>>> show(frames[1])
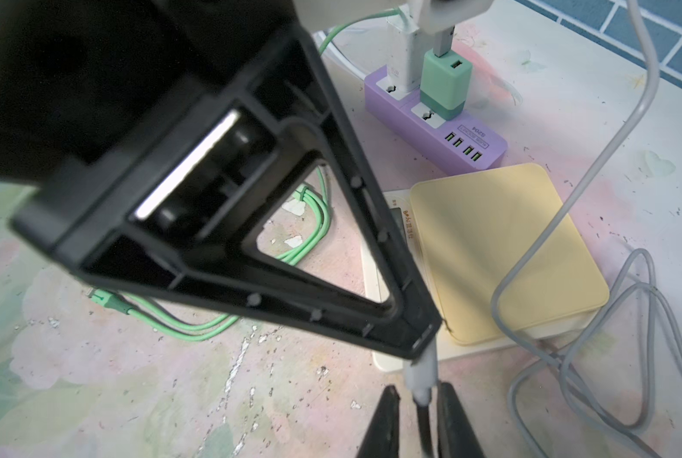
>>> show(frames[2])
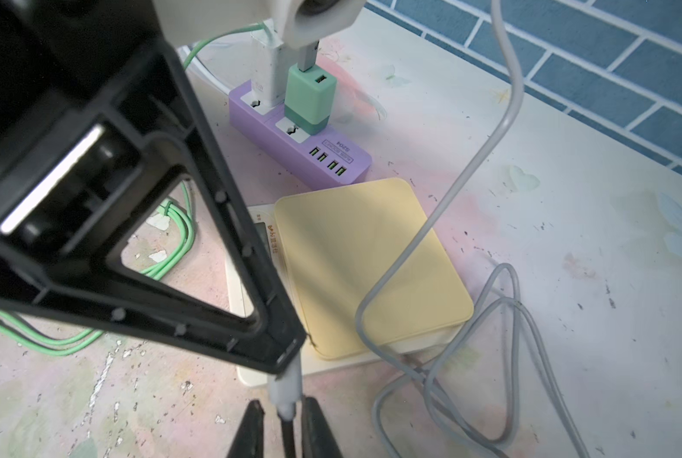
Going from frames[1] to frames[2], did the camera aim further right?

yes

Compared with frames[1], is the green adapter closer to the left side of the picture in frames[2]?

yes

